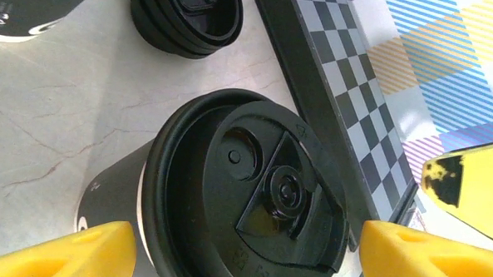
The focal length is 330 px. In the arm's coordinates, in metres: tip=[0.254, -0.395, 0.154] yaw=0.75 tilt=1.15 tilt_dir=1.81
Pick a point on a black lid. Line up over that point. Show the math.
Black lid: at (246, 225)
Where the gripper would land: (232, 241)
Gap right in the image ≈ 0.006 m
Gap up in the image ≈ 0.004 m
Image right, in the arm's axes = (cos(yaw), sin(yaw)) = (cos(0.75), sin(0.75)) = (0.732, 0.682)
Image up, in the arm's axes = (-sin(yaw), cos(yaw)) = (-0.682, 0.732)
Move = gap right · image right + gap up · image up = 0.006 · (0.732, 0.682) + 0.004 · (-0.682, 0.732) = (0.002, 0.007) m
New position = tip + move = (0.254, -0.395) + (0.002, 0.007) = (0.256, -0.388) m
Distance to move = √(0.002² + 0.007²) = 0.007 m
Lined up already (within 0.02 m)? 0.007 < 0.02, so yes
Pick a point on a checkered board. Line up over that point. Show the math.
Checkered board: at (346, 89)
Where the gripper would land: (232, 241)
Gap right in the image ≈ 0.263 m
Gap up in the image ≈ 0.198 m
Image right, in the arm's axes = (cos(yaw), sin(yaw)) = (cos(0.75), sin(0.75)) = (0.732, 0.682)
Image up, in the arm's axes = (-sin(yaw), cos(yaw)) = (-0.682, 0.732)
Move = gap right · image right + gap up · image up = 0.263 · (0.732, 0.682) + 0.198 · (-0.682, 0.732) = (0.057, 0.324) m
New position = tip + move = (0.254, -0.395) + (0.057, 0.324) = (0.311, -0.071) m
Distance to move = √(0.057² + 0.324²) = 0.329 m
Lined up already (within 0.02 m)? 0.329 ≥ 0.02, so no
